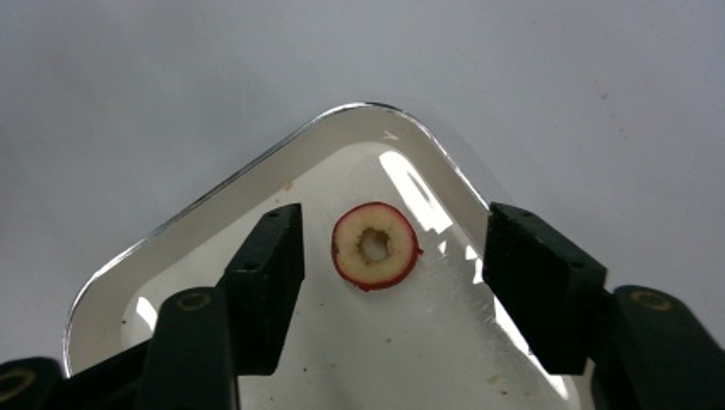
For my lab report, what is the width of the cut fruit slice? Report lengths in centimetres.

2.7

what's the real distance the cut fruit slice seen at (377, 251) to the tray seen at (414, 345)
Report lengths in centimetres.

3.8

